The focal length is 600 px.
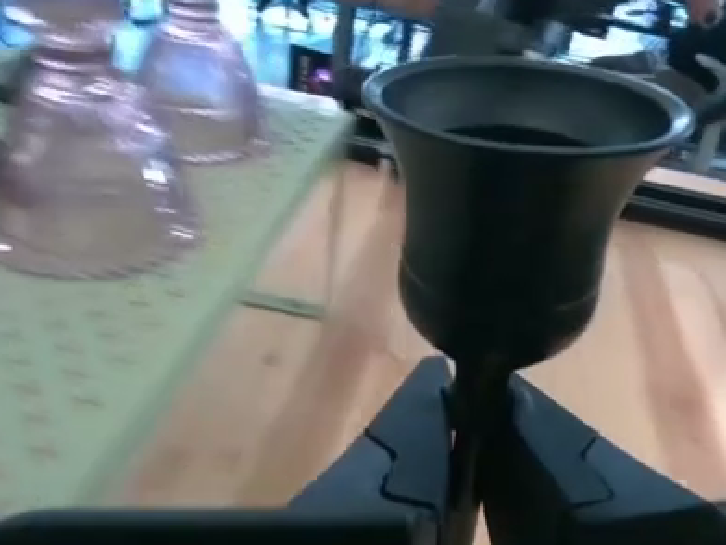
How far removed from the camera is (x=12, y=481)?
0.454 ft

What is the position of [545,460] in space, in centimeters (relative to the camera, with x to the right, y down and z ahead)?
(2.1, 2.1, 6.6)

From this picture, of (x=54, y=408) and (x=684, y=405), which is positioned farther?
(x=684, y=405)

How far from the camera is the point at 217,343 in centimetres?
41.5

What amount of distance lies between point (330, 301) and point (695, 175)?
54.2 centimetres

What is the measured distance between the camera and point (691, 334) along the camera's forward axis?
1.580 feet

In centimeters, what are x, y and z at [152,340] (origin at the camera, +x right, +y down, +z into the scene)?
(-6.2, 2.0, 18.4)

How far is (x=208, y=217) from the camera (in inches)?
9.66

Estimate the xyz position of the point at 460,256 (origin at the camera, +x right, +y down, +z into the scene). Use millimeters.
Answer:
(13, -2, 76)

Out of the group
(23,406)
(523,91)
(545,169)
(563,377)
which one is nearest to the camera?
(545,169)

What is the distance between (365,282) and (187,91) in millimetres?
254

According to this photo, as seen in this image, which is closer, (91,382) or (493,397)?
(493,397)

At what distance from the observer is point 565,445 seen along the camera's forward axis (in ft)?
0.229

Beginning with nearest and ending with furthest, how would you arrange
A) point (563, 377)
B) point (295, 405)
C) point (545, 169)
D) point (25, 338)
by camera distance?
point (545, 169)
point (25, 338)
point (295, 405)
point (563, 377)

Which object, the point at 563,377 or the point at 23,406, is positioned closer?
the point at 23,406

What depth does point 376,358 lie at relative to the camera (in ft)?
1.363

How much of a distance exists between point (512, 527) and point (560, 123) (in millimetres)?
59

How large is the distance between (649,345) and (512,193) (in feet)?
1.480

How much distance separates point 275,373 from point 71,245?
0.208 meters

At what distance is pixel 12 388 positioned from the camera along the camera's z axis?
161mm

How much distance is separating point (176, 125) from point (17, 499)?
181mm

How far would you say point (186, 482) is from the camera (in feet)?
1.029

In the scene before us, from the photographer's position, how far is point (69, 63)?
19.3 centimetres
